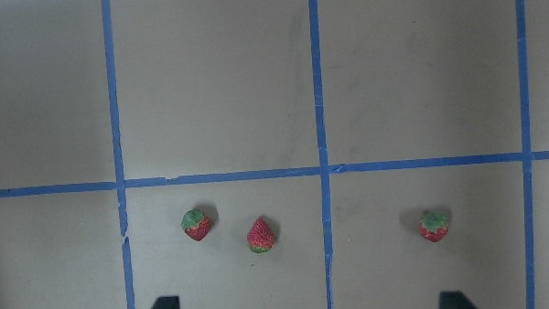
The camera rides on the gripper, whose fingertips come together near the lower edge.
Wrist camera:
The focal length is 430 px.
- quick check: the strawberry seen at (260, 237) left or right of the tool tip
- left
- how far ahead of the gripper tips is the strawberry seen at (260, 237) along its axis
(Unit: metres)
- approx. 0.32 m
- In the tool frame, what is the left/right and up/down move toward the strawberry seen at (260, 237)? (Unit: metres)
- left: 0.03 m / down: 0.07 m
